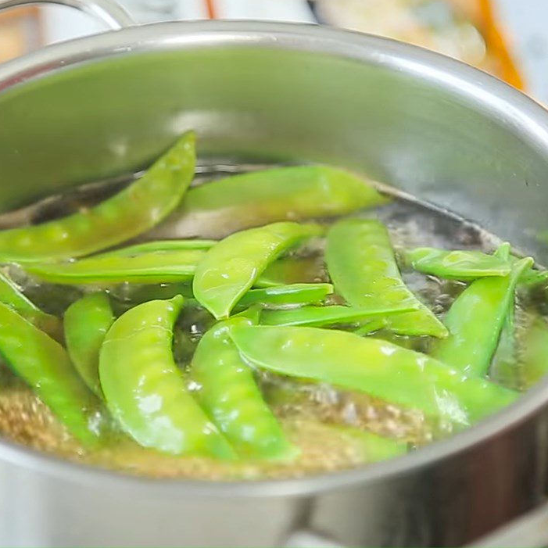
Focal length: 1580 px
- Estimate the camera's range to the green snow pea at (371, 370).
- 43.7 cm
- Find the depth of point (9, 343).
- 46.8 cm
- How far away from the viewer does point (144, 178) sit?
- 55.2 cm
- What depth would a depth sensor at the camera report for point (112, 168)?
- 56.0 cm
